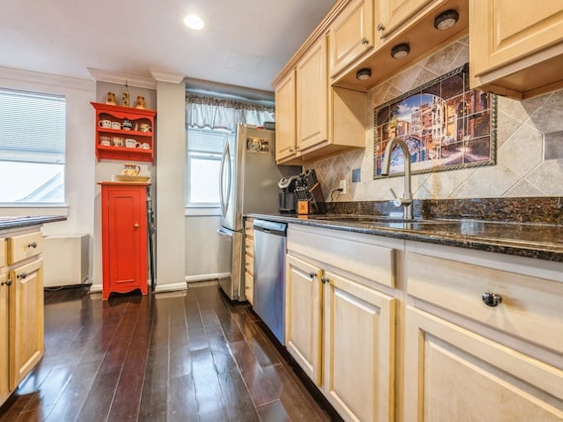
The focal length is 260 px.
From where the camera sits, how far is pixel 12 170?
2.88 meters

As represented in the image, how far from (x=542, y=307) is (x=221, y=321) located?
2051 millimetres

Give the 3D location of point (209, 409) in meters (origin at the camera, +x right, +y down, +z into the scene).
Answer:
(-0.34, 0.93, 1.20)

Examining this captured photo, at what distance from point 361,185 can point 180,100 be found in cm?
231

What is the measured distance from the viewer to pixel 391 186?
65.9 inches

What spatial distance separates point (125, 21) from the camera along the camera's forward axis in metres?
2.09

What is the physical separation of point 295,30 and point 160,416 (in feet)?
9.09

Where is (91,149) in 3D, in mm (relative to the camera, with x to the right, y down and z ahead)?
(-2288, -746, 3073)

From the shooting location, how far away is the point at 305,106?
2052 mm

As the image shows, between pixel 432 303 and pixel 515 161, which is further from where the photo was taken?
pixel 515 161

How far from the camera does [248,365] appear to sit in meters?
1.56

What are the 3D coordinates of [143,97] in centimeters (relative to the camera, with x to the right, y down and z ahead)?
(-163, -133, 302)

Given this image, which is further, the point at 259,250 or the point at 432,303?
the point at 259,250

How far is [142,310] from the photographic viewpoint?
2.36 metres

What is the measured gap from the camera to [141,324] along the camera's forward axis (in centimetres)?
207

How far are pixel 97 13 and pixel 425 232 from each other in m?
2.74

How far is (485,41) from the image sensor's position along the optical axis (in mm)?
910

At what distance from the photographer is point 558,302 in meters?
0.48

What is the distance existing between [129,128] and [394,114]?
2726mm

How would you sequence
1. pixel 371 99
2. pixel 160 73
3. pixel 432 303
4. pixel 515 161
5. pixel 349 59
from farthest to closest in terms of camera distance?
pixel 160 73 > pixel 371 99 > pixel 349 59 > pixel 515 161 > pixel 432 303

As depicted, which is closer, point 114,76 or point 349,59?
point 349,59

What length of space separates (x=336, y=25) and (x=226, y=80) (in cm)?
179

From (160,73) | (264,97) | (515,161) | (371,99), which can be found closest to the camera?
(515,161)
